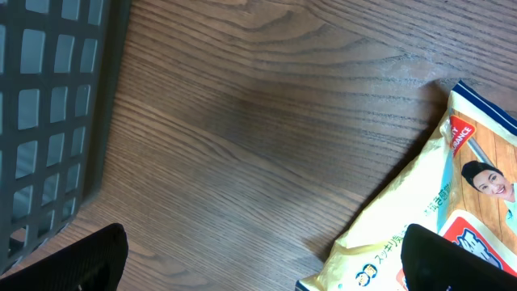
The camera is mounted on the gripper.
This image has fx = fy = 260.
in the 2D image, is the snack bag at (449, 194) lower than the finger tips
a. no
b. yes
a
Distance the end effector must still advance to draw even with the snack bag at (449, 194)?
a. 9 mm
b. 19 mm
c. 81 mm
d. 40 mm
c
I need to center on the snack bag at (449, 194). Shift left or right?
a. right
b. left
a
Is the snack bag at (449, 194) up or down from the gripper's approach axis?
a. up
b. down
b
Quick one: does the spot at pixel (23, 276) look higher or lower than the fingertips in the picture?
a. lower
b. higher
a
